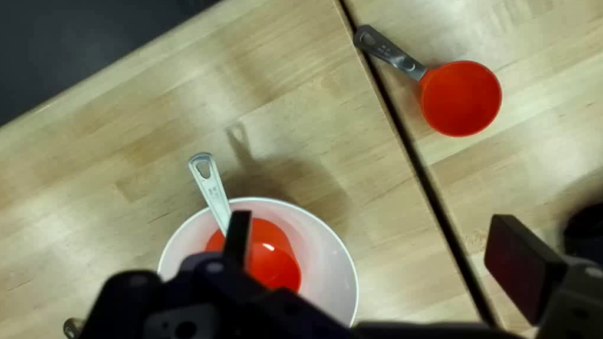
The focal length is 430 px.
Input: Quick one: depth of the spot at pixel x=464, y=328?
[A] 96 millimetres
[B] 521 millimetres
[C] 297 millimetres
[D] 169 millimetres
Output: [A]
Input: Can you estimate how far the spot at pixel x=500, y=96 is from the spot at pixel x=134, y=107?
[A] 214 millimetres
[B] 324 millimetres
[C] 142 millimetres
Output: [B]
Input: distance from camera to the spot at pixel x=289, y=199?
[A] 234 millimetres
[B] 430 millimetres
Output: [B]
